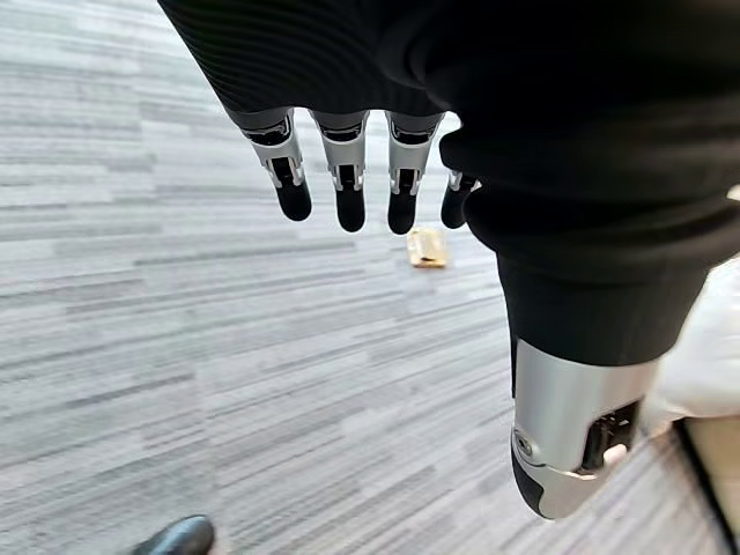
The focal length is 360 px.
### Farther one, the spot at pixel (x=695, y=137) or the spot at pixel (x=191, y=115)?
spot at pixel (x=191, y=115)

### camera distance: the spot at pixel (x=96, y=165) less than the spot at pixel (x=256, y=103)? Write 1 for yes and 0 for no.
0

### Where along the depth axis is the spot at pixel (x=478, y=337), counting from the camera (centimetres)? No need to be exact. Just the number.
96

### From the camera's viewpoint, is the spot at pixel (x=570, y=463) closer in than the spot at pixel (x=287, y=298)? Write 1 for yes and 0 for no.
1

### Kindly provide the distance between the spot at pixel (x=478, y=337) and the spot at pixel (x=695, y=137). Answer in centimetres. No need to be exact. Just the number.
95

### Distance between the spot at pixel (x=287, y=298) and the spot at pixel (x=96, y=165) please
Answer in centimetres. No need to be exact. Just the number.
40

